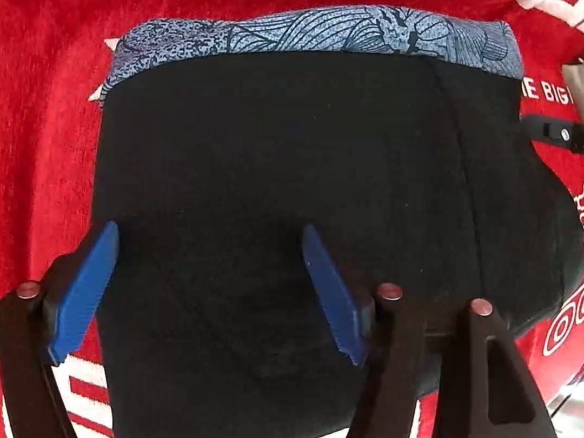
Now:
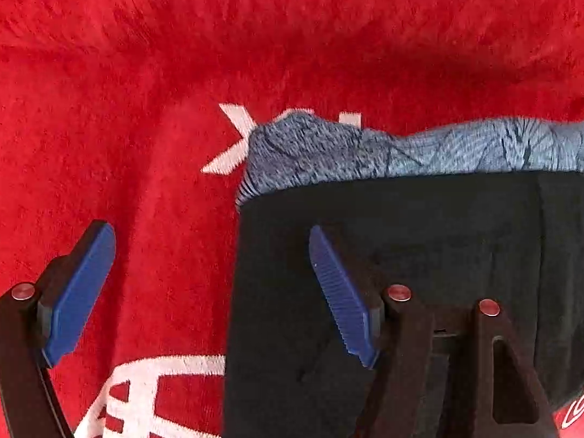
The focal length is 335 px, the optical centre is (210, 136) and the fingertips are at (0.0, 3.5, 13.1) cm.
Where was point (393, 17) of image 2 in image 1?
out of view
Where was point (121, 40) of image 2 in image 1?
out of view
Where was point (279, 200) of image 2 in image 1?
[132, 93]
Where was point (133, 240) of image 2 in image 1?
[35, 176]
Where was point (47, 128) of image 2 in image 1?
out of view
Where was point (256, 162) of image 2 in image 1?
[113, 64]
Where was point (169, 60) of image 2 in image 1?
[58, 7]
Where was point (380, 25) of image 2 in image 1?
out of view
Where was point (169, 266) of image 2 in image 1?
[64, 195]
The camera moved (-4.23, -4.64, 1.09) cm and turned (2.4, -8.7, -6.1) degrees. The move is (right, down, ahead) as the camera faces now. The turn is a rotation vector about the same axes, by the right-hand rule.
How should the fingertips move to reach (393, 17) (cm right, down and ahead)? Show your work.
In image 1: out of view, so can't triangulate
Depth ~ 15.7 cm
Right of the camera ~ 10.2 cm
Down from the camera ~ -6.6 cm
From the fingertips = (right, down, depth) - fingertips = (10.2, -6.6, 15.7) - (0.0, 3.5, 13.1) = (10.2, -10.1, 2.6) cm
Would closing now pinch that exact spot? no
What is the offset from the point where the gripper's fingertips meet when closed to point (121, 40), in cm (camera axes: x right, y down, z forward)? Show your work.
In image 1: out of view, so can't triangulate
Depth ~ 20.4 cm
Right of the camera ~ -5.7 cm
Down from the camera ~ -6.1 cm
From the fingertips = (right, down, depth) - fingertips = (-5.7, -6.1, 20.4) - (0.0, 3.5, 13.1) = (-5.7, -9.6, 7.3) cm
Would closing now pinch that exact spot? no
